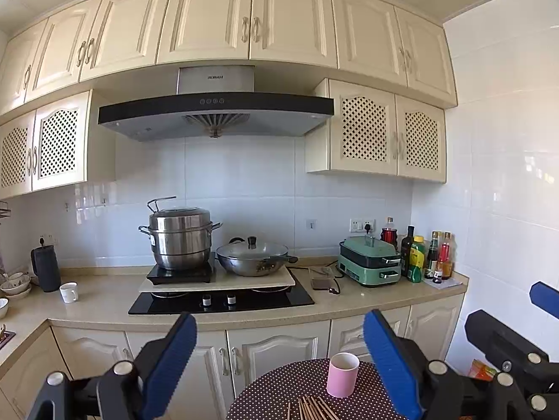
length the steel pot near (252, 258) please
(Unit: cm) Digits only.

29.9

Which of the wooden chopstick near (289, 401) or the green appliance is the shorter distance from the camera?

wooden chopstick

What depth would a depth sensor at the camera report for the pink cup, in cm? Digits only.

65.6

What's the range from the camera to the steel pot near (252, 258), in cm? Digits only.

104.0

